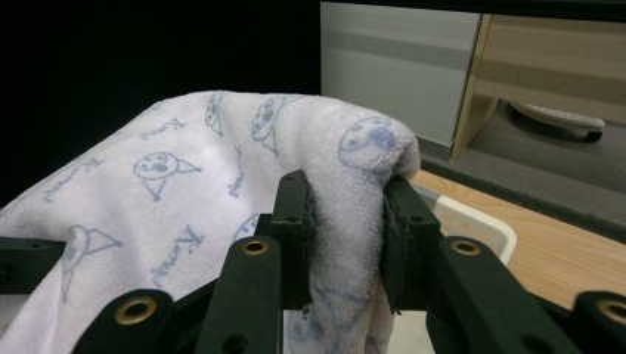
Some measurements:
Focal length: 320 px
Operator: Could you check which is nearer to the camera, pixel (x=623, y=98) or pixel (x=518, y=193)? Answer in a sentence.
Robot: It's pixel (x=623, y=98).
Operator: camera-to-pixel (x=486, y=145) minus camera-to-pixel (x=288, y=208)? A rough figure will do. Answer in a sentence.
Robot: Pixel (x=486, y=145) is 137 cm farther back.
Operator: What depth does the camera see pixel (x=49, y=263) at? A rough figure will do. Answer in a sentence.
Robot: It's 12 cm away.
Operator: how far is it pixel (x=49, y=263) to pixel (x=422, y=109)
A rough figure will do. Answer in a sentence.
Robot: I'd say 140 cm.
Operator: Check whether the distance from the camera to pixel (x=422, y=109) is below 60 cm.
Robot: no
Operator: Please tell me the depth of pixel (x=493, y=140) as seen from the camera. A rough figure will do. Tell me briefly.
Robot: Close to 148 cm.
